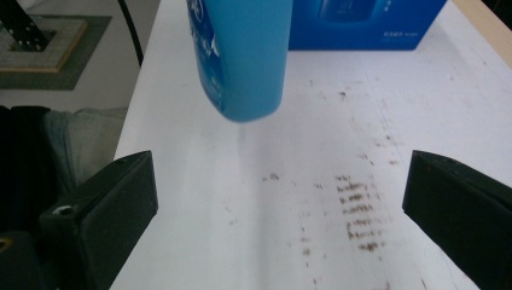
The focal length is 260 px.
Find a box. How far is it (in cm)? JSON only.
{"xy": [335, 24], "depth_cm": 33.8}
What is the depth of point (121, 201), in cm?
7.1
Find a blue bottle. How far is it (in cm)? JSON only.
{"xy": [240, 27], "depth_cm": 10.5}
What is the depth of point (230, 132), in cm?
28.8
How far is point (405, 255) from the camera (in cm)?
22.1
